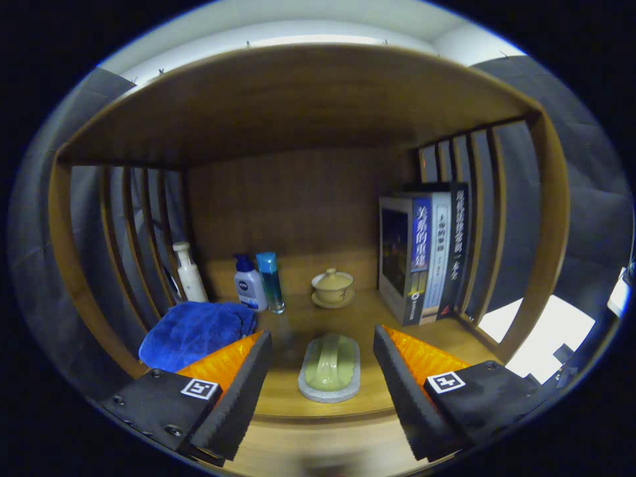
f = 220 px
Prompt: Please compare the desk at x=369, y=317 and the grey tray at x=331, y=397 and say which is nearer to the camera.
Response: Should be the grey tray.

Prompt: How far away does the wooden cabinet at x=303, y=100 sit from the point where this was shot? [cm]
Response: I'd say 20.0 centimeters.

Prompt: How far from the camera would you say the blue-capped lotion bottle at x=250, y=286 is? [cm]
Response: Roughly 41.9 centimeters from the viewpoint.

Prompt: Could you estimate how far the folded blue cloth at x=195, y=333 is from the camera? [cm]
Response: Depth: 26.4 centimeters.

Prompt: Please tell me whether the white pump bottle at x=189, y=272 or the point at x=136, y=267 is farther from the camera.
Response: It would be the white pump bottle at x=189, y=272.

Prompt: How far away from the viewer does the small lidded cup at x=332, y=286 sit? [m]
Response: 0.414 meters or so.

